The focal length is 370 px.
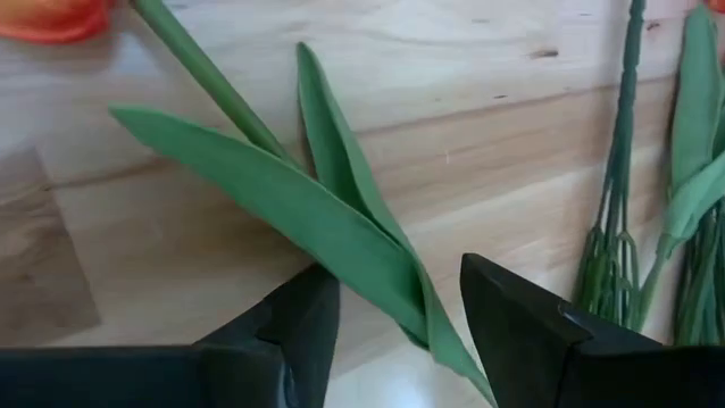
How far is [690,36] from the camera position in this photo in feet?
0.60

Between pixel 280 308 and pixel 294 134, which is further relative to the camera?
pixel 294 134

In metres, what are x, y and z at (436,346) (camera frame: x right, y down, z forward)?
(0.021, 0.041, 0.104)

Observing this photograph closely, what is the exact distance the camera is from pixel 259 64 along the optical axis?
0.09 m

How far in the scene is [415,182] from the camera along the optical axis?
0.12 metres

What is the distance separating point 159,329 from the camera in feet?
0.29

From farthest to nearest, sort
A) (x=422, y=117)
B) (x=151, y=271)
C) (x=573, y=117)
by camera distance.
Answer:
(x=573, y=117)
(x=422, y=117)
(x=151, y=271)

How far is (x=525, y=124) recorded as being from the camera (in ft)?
0.46

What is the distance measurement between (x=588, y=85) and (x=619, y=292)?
0.10m

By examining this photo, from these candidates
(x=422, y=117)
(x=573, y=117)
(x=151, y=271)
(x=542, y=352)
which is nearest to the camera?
(x=542, y=352)

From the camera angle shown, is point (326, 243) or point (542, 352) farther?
point (326, 243)

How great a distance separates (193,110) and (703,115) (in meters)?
0.24

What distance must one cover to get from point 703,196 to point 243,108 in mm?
238

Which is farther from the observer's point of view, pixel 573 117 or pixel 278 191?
pixel 573 117

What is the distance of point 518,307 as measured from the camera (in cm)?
7.2

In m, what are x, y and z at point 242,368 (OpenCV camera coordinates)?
(-0.014, 0.020, 0.044)

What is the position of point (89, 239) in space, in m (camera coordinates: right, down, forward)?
(-0.059, 0.008, 0.079)

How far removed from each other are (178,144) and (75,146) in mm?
20

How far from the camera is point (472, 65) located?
122 mm

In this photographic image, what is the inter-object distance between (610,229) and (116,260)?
0.658 ft

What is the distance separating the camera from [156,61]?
0.258 feet

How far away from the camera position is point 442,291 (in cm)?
13.6

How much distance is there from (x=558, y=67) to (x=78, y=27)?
0.499 feet
